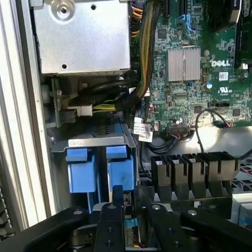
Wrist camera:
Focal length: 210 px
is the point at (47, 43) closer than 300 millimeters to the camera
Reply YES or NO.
YES.

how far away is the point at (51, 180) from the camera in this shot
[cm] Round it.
Close to 16 centimeters.

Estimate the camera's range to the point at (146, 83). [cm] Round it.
22 centimeters or so.

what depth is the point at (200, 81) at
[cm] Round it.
30 centimeters, roughly.

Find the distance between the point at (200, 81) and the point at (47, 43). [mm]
About 230 millimeters, straight-line.

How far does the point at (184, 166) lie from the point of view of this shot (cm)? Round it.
About 25 centimeters from the camera.

